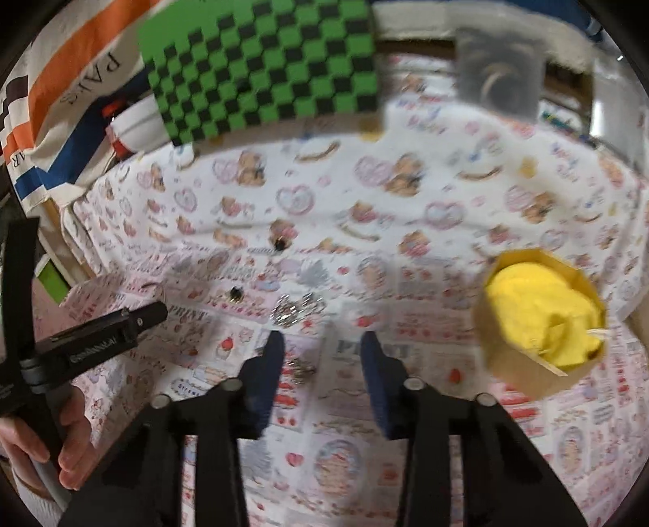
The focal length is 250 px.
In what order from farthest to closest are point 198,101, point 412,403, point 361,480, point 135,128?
point 135,128, point 198,101, point 361,480, point 412,403

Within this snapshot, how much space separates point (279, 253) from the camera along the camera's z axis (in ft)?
0.85

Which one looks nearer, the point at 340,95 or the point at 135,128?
the point at 340,95

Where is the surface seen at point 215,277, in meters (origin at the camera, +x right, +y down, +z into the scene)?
(-0.113, 0.004, 0.247)

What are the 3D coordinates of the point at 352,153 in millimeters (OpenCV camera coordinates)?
(23, -91, 173)

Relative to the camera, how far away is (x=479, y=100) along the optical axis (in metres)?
0.13

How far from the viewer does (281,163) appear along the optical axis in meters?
0.19

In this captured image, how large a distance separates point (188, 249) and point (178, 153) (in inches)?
5.59

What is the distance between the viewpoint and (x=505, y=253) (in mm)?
170

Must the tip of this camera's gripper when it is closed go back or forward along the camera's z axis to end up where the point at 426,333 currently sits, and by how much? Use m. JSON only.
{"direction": "forward", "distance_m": 0.043}

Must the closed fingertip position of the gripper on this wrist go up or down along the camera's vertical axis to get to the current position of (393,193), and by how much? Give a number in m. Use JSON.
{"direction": "up", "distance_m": 0.102}

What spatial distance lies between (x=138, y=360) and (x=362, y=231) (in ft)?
0.82

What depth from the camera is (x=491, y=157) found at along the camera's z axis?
0.467 feet

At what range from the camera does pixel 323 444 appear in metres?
0.13

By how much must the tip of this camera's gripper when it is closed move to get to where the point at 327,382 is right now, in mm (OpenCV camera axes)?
(2, 38, 30)

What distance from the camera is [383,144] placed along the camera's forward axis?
0.529 feet

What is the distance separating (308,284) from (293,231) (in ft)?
0.19

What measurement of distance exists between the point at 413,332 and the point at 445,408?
11.6 centimetres

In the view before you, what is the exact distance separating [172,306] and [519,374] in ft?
1.00

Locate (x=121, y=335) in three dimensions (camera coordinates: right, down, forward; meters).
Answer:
(-0.118, 0.036, 0.108)

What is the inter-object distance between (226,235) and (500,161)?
28.4 cm

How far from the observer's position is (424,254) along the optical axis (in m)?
0.23

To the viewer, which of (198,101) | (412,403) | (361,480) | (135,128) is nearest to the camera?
(412,403)

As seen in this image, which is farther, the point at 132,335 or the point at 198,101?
the point at 198,101

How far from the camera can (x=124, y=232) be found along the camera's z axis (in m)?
0.30

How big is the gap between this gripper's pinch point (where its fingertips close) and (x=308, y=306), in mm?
80
